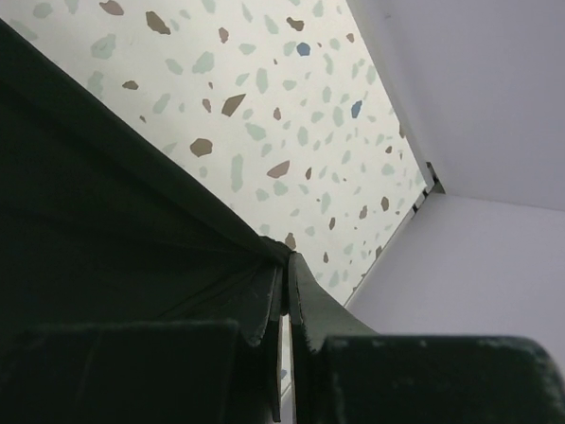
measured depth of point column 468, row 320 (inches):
16.2
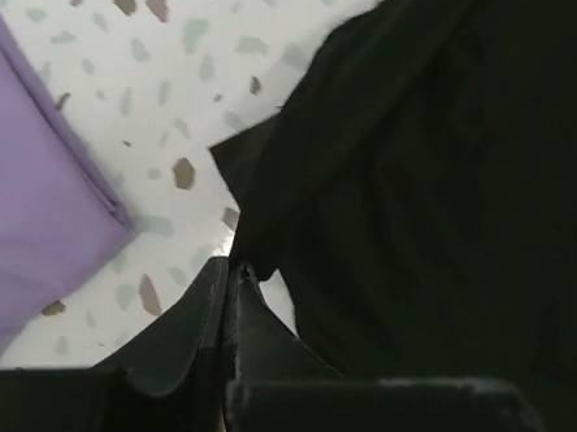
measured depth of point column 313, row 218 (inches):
10.9
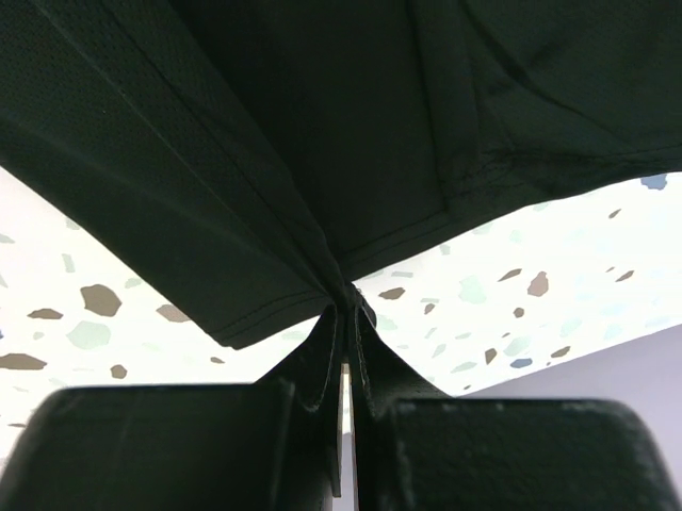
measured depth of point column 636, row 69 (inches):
5.5
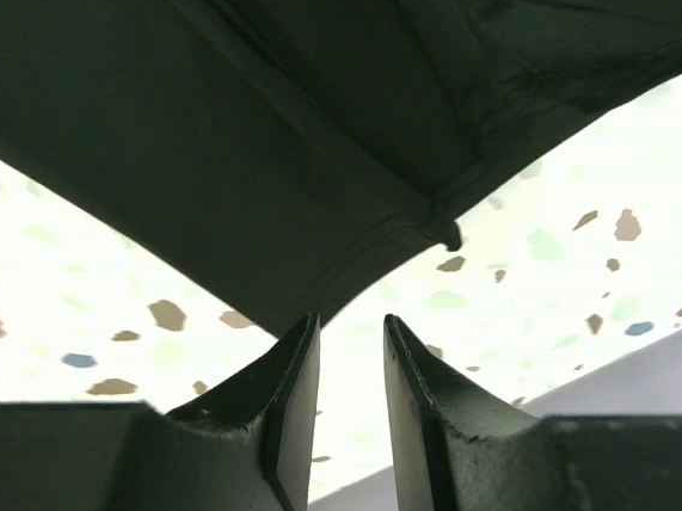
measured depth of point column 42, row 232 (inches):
7.3
